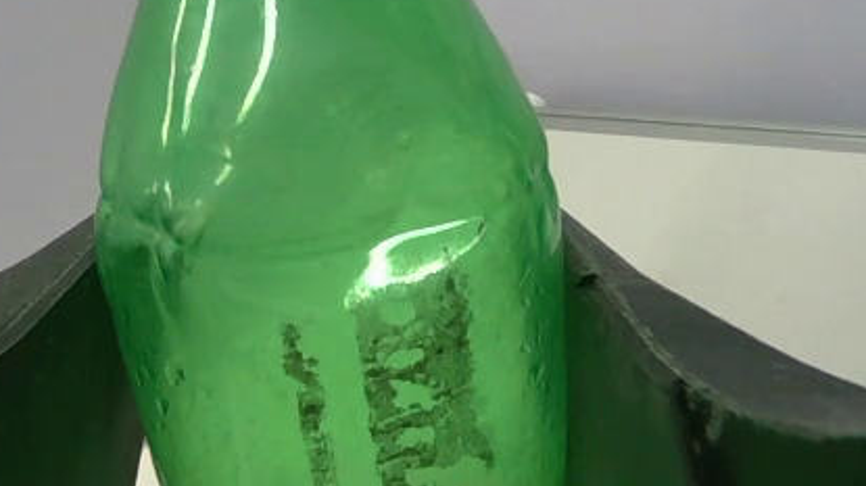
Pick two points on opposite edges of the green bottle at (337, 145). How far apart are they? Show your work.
Physical size ≈ 5.0 cm
Edge pixels: (103, 154), (543, 138)
Size in the image = √((543 - 103)² + (154 - 138)²) = 440 px
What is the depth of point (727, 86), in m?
0.903
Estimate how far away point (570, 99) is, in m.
1.038
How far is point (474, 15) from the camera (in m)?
0.105
